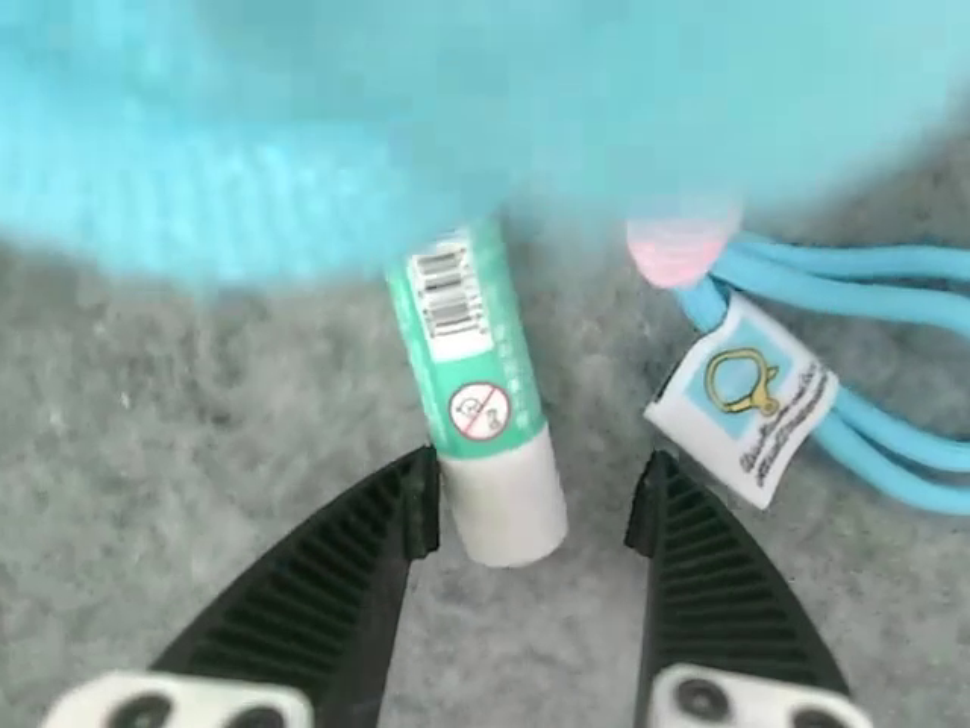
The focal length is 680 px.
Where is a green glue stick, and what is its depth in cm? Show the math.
Location: (456, 304)
Endpoints: (440, 239), (519, 565)
Size in pixels = √((519 − 440)² + (565 − 239)²) = 335 px
Actual size ≈ 6.0 cm
Depth = focal length × actual size ÷ size in pixels = 680 × 6.0 ÷ 335 = 12.2 cm
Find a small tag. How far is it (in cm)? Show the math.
Location: (749, 393)
Endpoints: (701, 463), (796, 340)
Size in pixels = √((796 − 701)² + (463 − 340)²) = 155 px
Actual size ≈ 2.8 cm
Depth = focal length × actual size ÷ size in pixels = 680 × 2.8 ÷ 155 = 12.3 cm
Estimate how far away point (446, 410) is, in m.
0.12
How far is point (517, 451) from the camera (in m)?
0.12
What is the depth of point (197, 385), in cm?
12.4
